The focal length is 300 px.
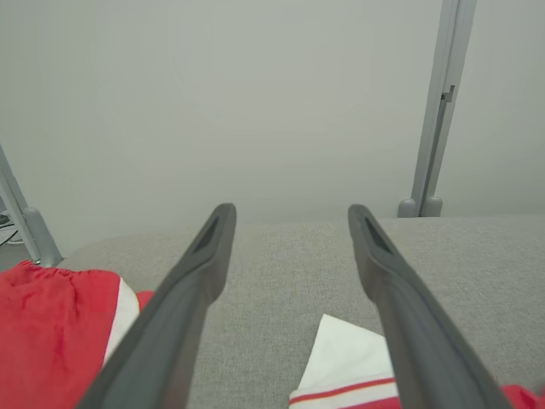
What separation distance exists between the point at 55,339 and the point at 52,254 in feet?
2.509

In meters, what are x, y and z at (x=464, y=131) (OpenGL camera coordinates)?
(0.426, 0.163, -0.611)

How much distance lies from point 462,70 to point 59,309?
0.730 m

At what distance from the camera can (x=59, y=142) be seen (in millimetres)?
701

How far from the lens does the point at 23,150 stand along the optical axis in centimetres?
71.9

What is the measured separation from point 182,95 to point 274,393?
57.4 cm

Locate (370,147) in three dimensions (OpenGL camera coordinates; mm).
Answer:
(218, 126, -638)

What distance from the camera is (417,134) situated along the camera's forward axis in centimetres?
61.4

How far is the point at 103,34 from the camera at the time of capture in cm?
57.8

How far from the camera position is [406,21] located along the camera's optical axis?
513 millimetres

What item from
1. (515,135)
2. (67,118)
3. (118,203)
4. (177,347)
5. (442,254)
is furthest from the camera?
(118,203)

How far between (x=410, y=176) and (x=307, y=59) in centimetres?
35.1

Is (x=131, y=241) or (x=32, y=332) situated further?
(x=131, y=241)

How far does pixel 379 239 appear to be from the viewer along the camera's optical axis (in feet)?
0.279

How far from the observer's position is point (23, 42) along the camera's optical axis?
23.49 inches

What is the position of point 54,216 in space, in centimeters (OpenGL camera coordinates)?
(-56.4, -3.1, -80.8)

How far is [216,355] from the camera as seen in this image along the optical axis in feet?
0.821

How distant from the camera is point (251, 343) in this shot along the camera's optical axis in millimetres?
256

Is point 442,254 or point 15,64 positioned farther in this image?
point 15,64

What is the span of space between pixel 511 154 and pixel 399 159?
0.873 feet

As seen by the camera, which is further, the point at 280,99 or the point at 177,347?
the point at 280,99

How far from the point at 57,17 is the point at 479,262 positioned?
2.659ft

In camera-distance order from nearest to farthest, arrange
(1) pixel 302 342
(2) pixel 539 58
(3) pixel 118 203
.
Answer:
(1) pixel 302 342
(2) pixel 539 58
(3) pixel 118 203
